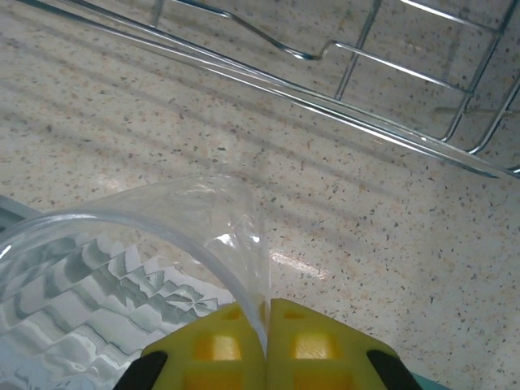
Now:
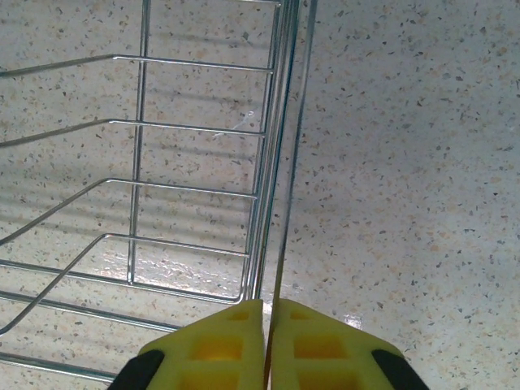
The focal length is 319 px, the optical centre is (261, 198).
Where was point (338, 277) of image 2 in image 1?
[501, 152]
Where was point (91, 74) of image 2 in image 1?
out of view
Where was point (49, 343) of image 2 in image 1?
[184, 164]
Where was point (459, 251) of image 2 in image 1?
out of view
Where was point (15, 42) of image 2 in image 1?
out of view
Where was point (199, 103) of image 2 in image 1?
out of view
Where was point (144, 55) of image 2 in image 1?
out of view
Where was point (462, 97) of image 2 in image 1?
out of view
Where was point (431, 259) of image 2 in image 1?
out of view
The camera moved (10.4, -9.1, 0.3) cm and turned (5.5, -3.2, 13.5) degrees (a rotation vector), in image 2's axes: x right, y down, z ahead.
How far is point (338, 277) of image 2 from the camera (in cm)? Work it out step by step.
Same point in image 1: (501, 152)
Lens distortion: small
With the camera's turn undone = (501, 152) rotated by (-5.5, 3.2, -13.5) degrees = (511, 123)
Parallax in x = 511 − 338 = 173 px
Pixels from centre = 511 − 261 = 250 px
Depth = (focal length × move right − pixels from centre × move ahead) / parallax = (319 × 10.4 − 250 × 0.3) / 173 = (3317.6 − 75) / 173 = 3242.6 / 173 = 18.7 cm
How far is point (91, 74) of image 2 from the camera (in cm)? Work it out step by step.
Same point in image 1: out of view, so can't triangulate
Depth by eye ≈ 18.5 cm
